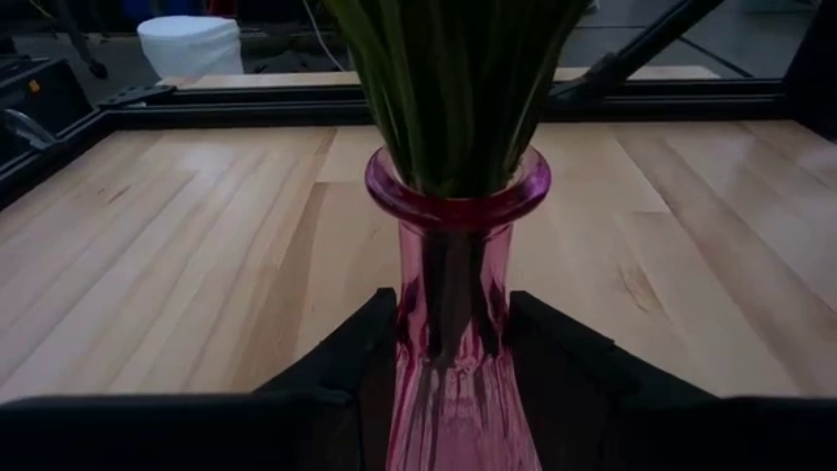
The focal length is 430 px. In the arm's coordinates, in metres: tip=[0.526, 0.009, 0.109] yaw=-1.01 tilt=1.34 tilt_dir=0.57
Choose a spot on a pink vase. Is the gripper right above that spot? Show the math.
Pink vase: at (450, 326)
Where the gripper would land: below the image
Offset right in the image ~ -0.004 m
Offset up in the image ~ -0.013 m, after correcting for the viewing angle (in raw pixels, the point is above the landing spot)
Image right, in the arm's axes = (cos(yaw), sin(yaw)) = (cos(-1.01), sin(-1.01)) = (0.532, -0.847)
Image up, in the arm's axes = (-sin(yaw), cos(yaw)) = (0.847, 0.532)
Move = offset right * image right + offset up * image up = -0.004 * (0.532, -0.847) + (-0.013) * (0.847, 0.532) = (-0.013, -0.004) m
Goal = tip + move = (0.526, 0.009) + (-0.013, -0.004) = (0.513, 0.005) m
Length of the move = sqrt((-0.013)**2 + (-0.004)**2) = 0.014 m
Lined up (within 0.02 m)? 0.014 < 0.02, so yes
